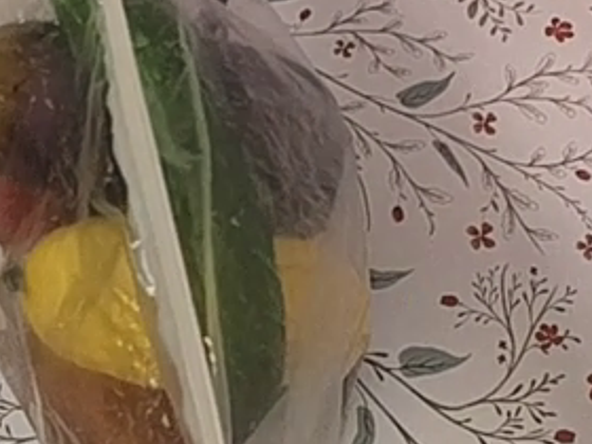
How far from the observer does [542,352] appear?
316mm

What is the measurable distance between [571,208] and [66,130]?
25.9 centimetres

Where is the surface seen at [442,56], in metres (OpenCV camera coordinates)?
(0.081, -0.089, 0.381)

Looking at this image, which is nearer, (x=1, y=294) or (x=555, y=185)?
(x=1, y=294)

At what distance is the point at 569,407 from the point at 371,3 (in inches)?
9.53

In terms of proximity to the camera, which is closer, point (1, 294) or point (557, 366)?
point (1, 294)

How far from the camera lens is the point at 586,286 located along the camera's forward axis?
32.5 centimetres

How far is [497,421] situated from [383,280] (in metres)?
0.084

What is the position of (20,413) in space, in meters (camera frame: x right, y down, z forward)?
(-0.132, 0.094, 0.323)

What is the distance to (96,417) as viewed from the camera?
0.503 feet

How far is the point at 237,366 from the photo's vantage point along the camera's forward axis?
12.1cm

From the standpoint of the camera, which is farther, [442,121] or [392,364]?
[442,121]

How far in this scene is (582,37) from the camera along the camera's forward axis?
37.9 centimetres

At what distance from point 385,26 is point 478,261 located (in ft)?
0.470

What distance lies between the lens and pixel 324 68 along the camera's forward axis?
0.383 meters

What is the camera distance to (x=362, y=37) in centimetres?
38.9

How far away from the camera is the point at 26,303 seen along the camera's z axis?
170 mm
